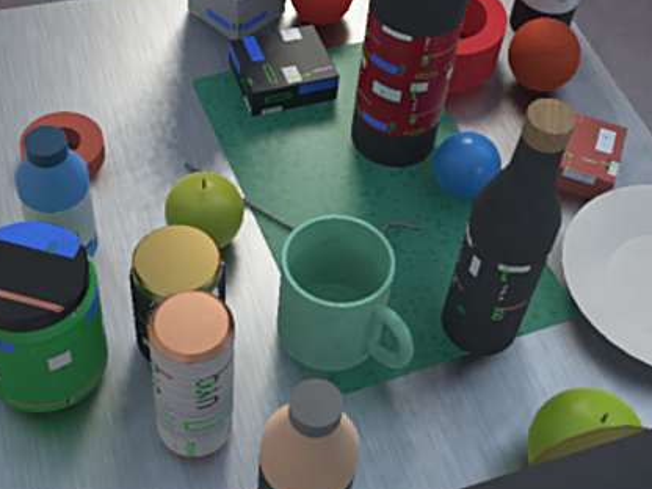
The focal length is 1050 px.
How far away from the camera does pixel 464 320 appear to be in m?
0.779

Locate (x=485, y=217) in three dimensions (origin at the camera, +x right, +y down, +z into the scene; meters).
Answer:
(0.106, -0.018, 0.699)

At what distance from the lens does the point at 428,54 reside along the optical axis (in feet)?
2.652

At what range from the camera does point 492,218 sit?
0.693 meters

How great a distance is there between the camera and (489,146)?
86.4cm

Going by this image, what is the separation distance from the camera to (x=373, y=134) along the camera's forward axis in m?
0.889

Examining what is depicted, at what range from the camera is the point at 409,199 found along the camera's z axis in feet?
2.926

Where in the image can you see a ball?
(544, 54)

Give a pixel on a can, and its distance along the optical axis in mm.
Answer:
[193,372], 639 mm

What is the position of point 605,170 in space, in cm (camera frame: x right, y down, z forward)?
(23.8, -6.4, 89.4)

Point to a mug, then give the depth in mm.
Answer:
(337,275), 819 mm

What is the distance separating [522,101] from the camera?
0.977 m

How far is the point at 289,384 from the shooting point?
77.6cm

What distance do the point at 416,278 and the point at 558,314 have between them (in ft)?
0.379
